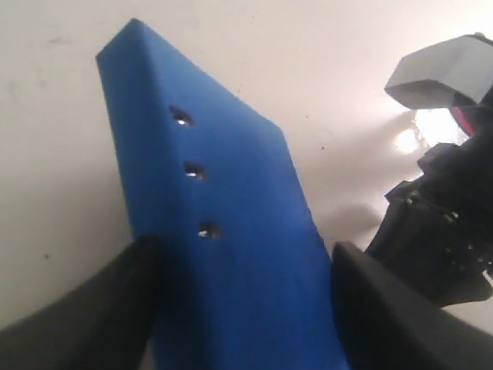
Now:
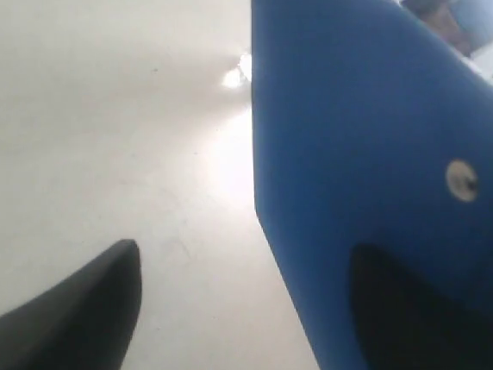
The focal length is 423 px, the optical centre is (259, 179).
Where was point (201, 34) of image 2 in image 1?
[372, 63]
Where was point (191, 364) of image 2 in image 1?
out of view
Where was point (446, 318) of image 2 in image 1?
on the gripper
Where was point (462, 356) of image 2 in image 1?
on the gripper
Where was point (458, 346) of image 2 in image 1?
on the gripper
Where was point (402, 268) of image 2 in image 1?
on the gripper
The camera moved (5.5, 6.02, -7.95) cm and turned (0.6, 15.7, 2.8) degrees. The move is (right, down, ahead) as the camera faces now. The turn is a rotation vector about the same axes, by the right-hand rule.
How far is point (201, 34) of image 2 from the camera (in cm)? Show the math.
Same point in image 1: (372, 63)
Lens distortion: small
Corrected for the turn = (372, 63) rotated by (-0.6, -15.7, -2.8) degrees = (248, 69)
Disparity in x = 248 − 201 = 47 px
Pixels from centre = 248 − 259 = -11 px
Depth = (focal length × move right − pixels from centre × move ahead) / disparity = (423 × 5.5 − (-11) × (-7.95)) / 47 = (2326.5 − 87.45) / 47 = 2239.05 / 47 = 47.6 cm
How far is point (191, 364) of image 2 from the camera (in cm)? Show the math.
Same point in image 1: out of view, so can't triangulate
Depth by eye ≈ 28.0 cm
